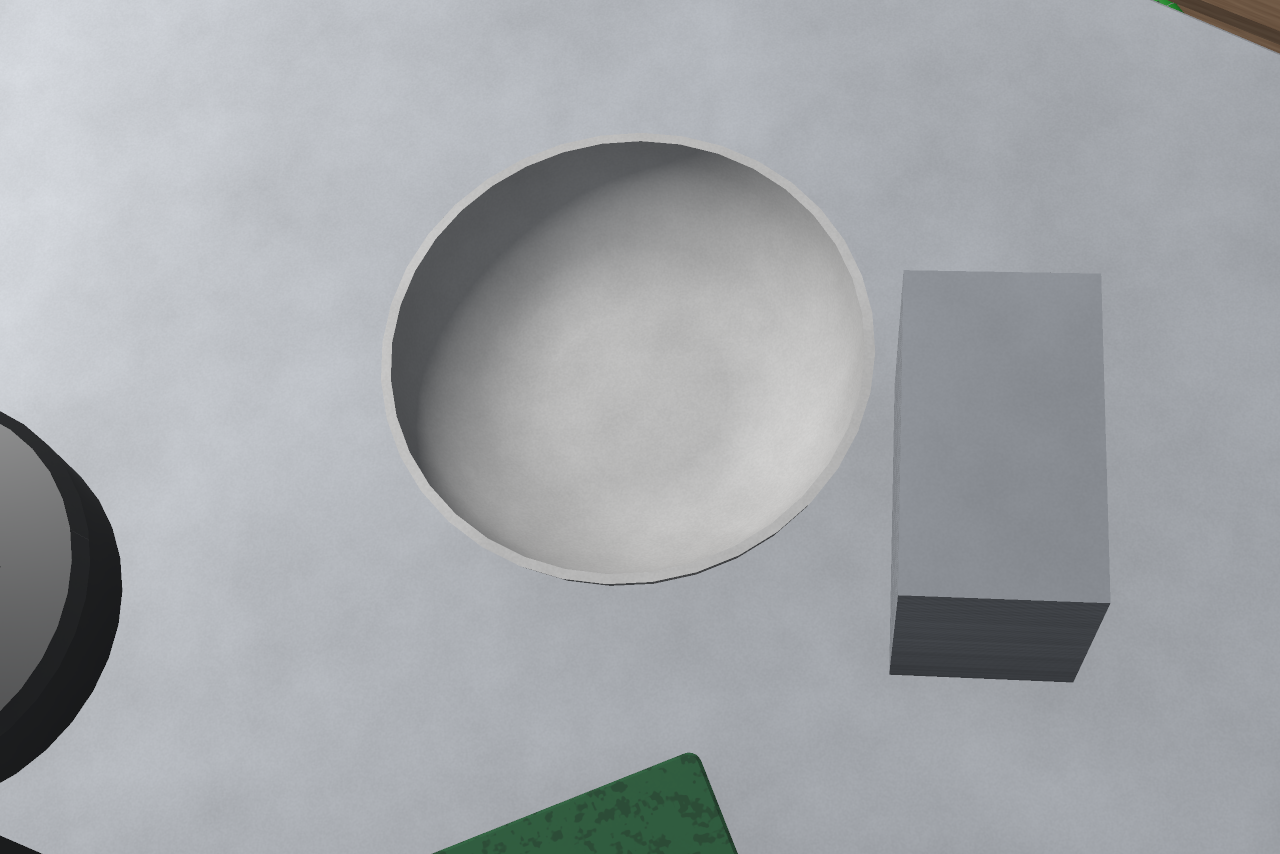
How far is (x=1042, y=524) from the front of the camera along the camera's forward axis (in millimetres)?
472

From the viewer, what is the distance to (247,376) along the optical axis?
1.962ft

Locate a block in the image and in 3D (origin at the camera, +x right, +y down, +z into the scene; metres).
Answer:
[998, 476], at (0.093, 0.013, 0.478)

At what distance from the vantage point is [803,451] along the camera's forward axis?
0.553 meters

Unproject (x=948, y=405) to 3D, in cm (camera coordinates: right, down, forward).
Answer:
(8.2, -0.6, 48.7)

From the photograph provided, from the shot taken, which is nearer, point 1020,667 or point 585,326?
point 1020,667

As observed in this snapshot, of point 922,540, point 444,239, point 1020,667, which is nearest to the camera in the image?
point 922,540

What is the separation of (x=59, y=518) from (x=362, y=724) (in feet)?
0.357

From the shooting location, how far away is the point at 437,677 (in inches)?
21.77

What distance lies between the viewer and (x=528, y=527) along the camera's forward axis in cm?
55.3

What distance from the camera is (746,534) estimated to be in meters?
0.536

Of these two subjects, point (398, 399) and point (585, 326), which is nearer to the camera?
point (398, 399)

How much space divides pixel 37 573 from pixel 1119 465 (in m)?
0.324

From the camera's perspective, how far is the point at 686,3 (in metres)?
0.638

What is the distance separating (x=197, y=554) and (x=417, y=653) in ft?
0.259

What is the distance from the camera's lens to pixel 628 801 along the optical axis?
1.630ft

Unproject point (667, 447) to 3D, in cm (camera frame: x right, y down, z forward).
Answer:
(0.9, 0.6, 57.0)

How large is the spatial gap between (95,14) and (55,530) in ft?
0.701
